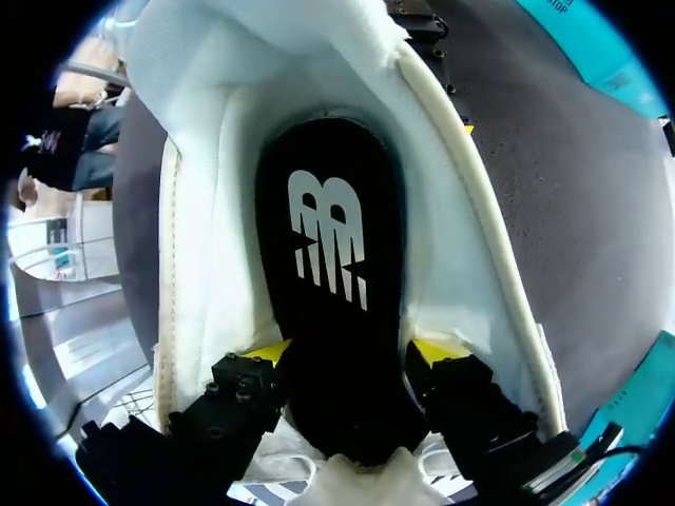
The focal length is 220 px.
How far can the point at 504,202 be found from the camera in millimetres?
108

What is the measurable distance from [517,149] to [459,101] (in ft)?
0.159

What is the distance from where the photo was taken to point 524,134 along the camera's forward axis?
0.098 meters

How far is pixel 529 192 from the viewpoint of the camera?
0.340ft

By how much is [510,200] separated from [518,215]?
0.034ft

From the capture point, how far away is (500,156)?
105mm

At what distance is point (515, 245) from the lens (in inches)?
4.33

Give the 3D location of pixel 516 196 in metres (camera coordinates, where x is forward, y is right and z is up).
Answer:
(0.106, 0.101, 0.039)

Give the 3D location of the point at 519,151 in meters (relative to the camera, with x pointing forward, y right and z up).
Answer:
(0.101, 0.108, 0.070)

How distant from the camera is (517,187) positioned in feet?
0.345

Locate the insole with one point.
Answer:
(328, 242)

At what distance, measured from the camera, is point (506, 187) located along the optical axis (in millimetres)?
107

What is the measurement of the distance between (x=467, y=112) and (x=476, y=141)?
22mm

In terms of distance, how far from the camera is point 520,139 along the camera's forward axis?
0.099 meters

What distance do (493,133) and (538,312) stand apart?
0.124 m
